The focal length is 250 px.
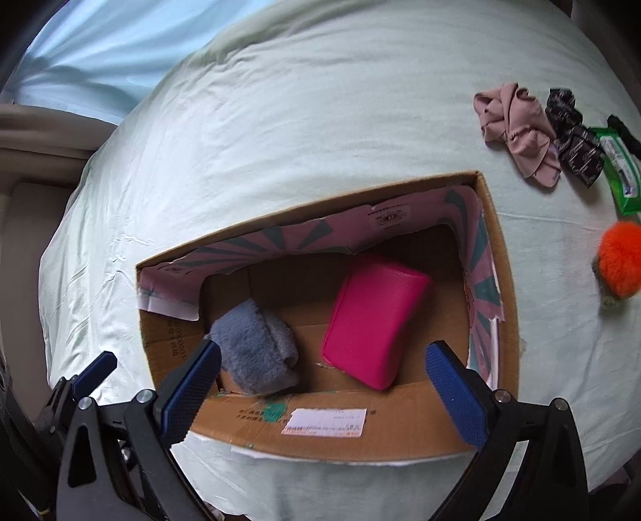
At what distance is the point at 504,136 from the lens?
0.515 feet

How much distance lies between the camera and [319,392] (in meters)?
0.21

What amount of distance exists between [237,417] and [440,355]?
0.19m

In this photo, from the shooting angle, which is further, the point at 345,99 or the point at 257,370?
the point at 345,99

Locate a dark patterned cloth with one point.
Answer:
[573,136]

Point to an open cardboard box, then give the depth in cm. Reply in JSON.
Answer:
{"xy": [497, 320], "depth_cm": 11.1}

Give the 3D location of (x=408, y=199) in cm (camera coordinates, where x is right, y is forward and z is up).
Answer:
(5.1, 13.3, 4.3)

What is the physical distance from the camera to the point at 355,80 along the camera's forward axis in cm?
22.4

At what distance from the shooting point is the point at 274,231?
0.16 meters

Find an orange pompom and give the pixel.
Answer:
[620,256]

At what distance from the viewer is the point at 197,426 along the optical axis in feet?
0.58

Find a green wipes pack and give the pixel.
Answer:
(618, 172)

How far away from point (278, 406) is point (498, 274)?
205mm

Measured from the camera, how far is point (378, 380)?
172 mm

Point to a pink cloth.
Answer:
(517, 128)

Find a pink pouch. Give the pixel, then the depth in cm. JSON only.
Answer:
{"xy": [372, 320], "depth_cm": 17.4}

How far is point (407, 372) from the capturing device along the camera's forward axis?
0.20 meters

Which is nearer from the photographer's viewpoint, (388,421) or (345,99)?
(388,421)

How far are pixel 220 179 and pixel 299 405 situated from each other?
283 mm

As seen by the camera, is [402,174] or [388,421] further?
[402,174]

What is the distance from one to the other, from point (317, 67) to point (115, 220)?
532 millimetres

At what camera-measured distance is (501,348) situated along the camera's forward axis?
4.19 inches

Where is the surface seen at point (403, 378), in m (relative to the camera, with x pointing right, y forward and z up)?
(0.074, 0.198, -0.094)
